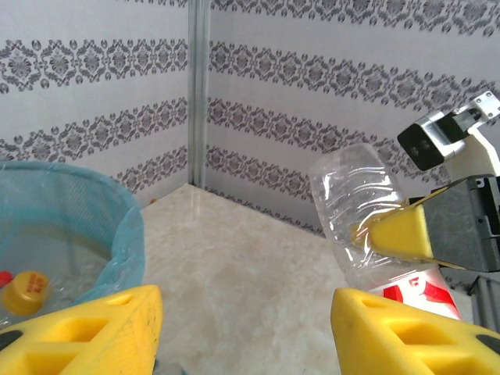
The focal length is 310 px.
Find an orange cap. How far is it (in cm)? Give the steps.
Position in the image: (25, 296)
Endpoints: (25, 271), (25, 315)
Size in pixels = 315 - 271 = 44 px
Physical size ≈ 3.3 cm
Distance from the camera = focal length × physical size / size in pixels = 310 × 3.3 / 44 = 23.2 cm
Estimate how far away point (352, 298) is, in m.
0.081
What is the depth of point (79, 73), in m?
0.528
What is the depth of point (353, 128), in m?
0.650
